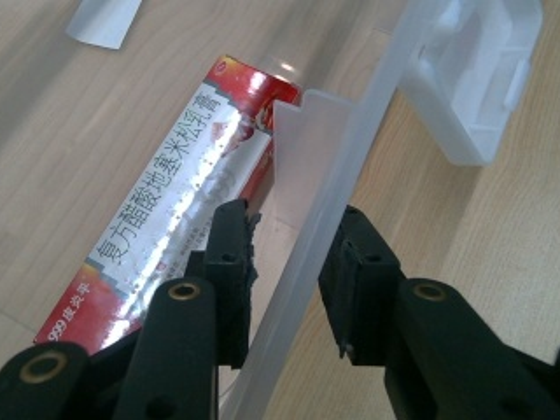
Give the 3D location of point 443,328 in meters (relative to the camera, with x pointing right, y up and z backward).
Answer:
(0.026, -0.019, -0.063)

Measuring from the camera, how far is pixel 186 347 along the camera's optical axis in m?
0.06

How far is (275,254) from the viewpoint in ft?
0.56

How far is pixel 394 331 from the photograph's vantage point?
74 millimetres

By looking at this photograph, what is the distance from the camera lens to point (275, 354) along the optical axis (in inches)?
2.98

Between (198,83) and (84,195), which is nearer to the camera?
(84,195)

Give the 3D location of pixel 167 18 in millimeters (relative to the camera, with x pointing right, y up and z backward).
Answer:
(-64, 109, -210)

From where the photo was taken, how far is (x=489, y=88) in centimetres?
11.3

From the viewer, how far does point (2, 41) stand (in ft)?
0.66

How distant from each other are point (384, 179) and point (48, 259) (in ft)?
0.53

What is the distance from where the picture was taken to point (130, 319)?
0.13 meters

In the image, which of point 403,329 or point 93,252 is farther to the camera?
point 93,252

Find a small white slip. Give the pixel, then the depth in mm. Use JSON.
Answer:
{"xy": [104, 20], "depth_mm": 207}

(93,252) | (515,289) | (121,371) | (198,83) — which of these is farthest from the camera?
(198,83)

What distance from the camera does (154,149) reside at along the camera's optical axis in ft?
0.61

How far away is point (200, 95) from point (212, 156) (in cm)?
2.8

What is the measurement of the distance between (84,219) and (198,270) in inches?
4.57

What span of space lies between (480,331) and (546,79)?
19.7cm
